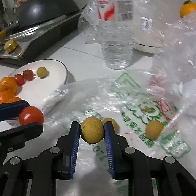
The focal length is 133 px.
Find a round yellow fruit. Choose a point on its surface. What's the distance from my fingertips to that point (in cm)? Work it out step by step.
Where the fingertips would meet: pixel (92, 126), depth ≈ 12.9 cm
Round yellow fruit: pixel (91, 130), depth ≈ 11.2 cm
Forward = object depth − fingertip depth = 11.2 − 12.9 = -1.7 cm
Right of the fingertips ≈ -0.1 cm
Down from the fingertips ≈ -0.1 cm
Total distance = √(forward² + right² + down²) = √((-1.7)² + (-0.1)² + (-0.1)²) = 1.7 cm
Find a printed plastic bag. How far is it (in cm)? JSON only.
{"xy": [136, 104], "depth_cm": 20.8}
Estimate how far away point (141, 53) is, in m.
0.324
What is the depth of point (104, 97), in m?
0.222
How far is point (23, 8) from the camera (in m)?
0.389
